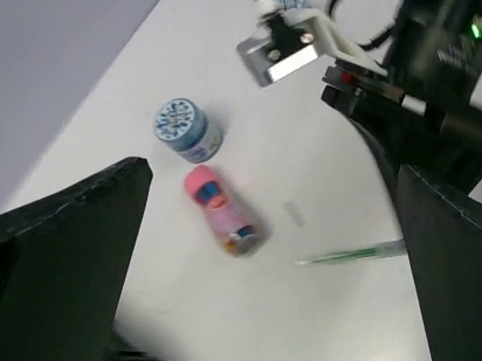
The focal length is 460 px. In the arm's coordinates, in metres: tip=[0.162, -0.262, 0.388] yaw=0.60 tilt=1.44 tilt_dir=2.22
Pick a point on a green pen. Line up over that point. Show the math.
Green pen: at (386, 249)
Where the gripper would land: (400, 327)
Gap right in the picture ≈ -0.006 m
Gap up in the picture ≈ 0.077 m
Picture right, in the arm's axes = (cos(yaw), sin(yaw)) = (cos(0.60), sin(0.60)) = (0.825, 0.565)
Picture up, in the arm's axes = (-sin(yaw), cos(yaw)) = (-0.565, 0.825)
Move = gap right * picture right + gap up * picture up = -0.006 * (0.825, 0.565) + 0.077 * (-0.565, 0.825) = (-0.048, 0.060) m
Target = tip + move = (0.162, -0.262) + (-0.048, 0.060) = (0.114, -0.202) m
Distance to move = sqrt((-0.048)^2 + 0.060^2) = 0.077 m
Lined up to begin with (within 0.02 m)? 0.077 >= 0.02, so no
